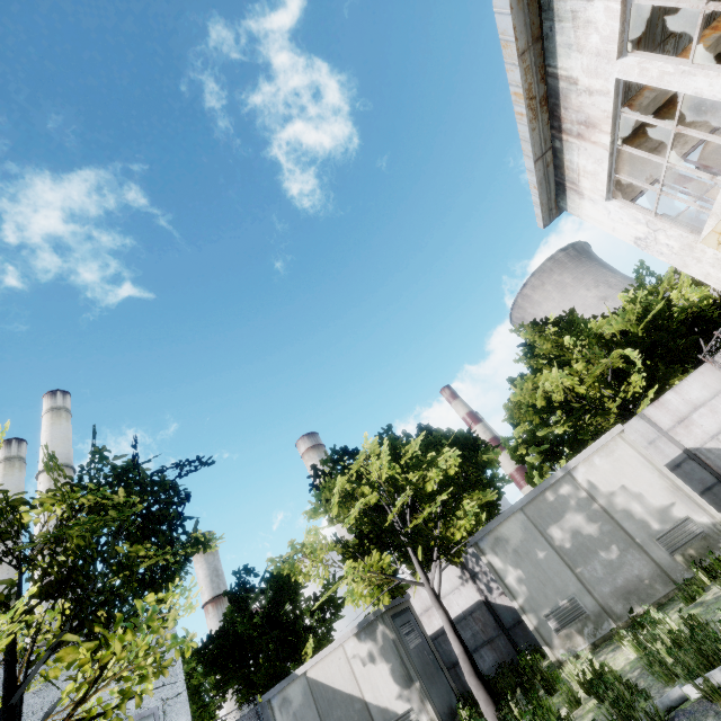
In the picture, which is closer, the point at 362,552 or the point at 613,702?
the point at 613,702

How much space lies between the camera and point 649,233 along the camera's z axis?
10.1 meters

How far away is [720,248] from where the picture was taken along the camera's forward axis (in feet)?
18.6

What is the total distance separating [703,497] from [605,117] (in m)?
11.8

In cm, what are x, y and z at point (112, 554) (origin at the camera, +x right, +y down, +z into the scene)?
(-561, 439, 815)

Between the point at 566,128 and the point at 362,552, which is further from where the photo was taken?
the point at 362,552

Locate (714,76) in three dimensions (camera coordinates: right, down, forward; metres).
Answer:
(6.14, -4.93, 6.25)

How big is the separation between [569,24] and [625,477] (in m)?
10.8

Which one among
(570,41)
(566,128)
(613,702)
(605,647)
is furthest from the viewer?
(566,128)

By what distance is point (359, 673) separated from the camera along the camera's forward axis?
1117 centimetres

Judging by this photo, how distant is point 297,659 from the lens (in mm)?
18875

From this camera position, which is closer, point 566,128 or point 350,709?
point 566,128

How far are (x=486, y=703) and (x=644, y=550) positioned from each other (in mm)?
5433

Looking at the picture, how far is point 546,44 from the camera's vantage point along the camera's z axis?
8.32 meters

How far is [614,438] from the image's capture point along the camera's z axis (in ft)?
33.2

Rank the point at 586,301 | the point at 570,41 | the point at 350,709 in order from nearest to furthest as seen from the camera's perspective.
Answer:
1. the point at 570,41
2. the point at 350,709
3. the point at 586,301

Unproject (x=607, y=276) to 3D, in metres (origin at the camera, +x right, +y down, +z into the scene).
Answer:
(52.05, -17.66, 75.88)

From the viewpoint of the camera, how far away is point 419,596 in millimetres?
14508

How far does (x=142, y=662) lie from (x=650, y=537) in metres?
12.0

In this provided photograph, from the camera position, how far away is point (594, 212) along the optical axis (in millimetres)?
11328

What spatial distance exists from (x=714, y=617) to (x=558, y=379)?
28.3 feet

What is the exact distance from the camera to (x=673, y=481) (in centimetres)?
920

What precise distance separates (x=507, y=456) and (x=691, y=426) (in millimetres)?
66533
